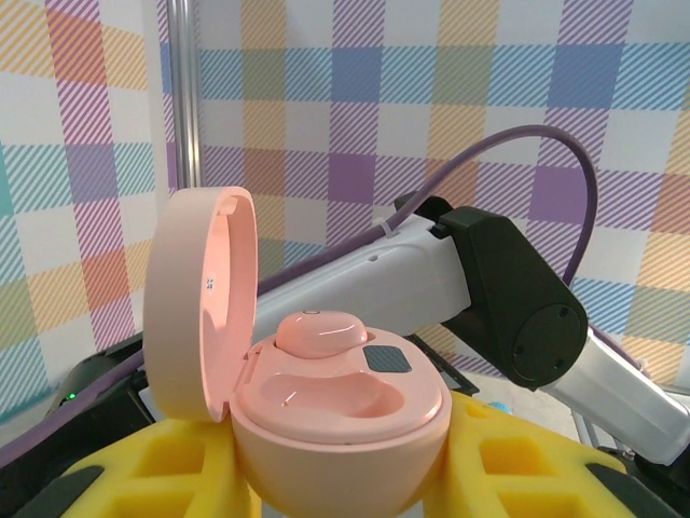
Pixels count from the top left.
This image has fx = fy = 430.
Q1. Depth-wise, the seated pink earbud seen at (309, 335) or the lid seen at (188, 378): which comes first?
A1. Looks like the lid.

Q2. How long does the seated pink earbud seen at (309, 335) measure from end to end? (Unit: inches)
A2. That's around 0.8 inches.

